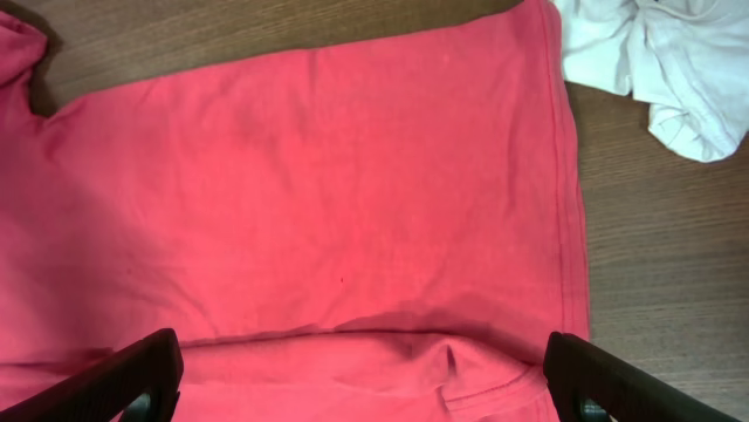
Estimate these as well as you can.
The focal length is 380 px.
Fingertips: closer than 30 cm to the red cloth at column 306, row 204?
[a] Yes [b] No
a

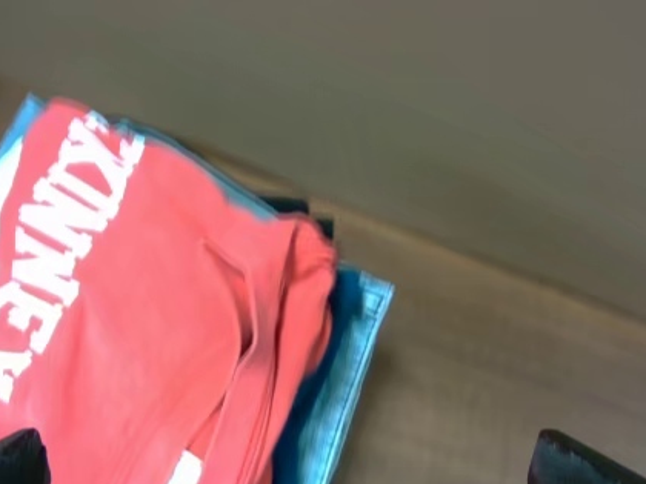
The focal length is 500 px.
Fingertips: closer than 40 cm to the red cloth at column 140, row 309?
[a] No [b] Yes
b

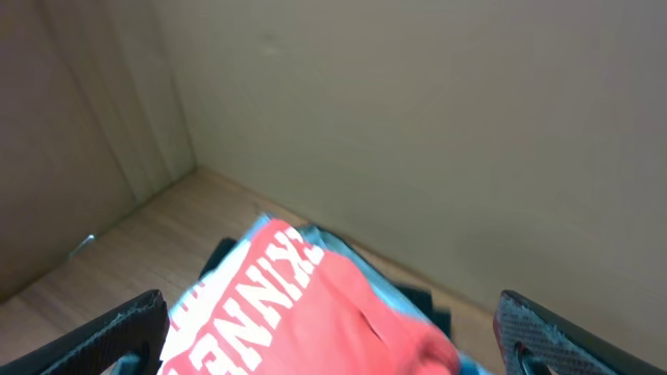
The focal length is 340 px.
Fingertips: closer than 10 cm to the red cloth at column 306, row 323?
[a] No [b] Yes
a

